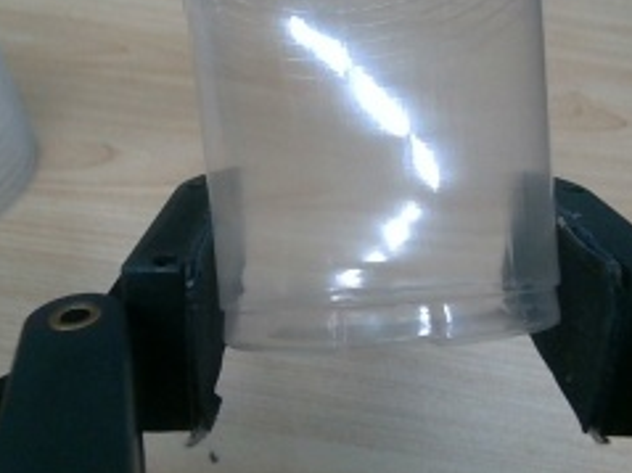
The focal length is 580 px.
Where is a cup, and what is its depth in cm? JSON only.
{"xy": [363, 1], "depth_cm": 7.4}
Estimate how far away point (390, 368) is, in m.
0.18
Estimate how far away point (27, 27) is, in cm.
27.1
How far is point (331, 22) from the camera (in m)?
0.07
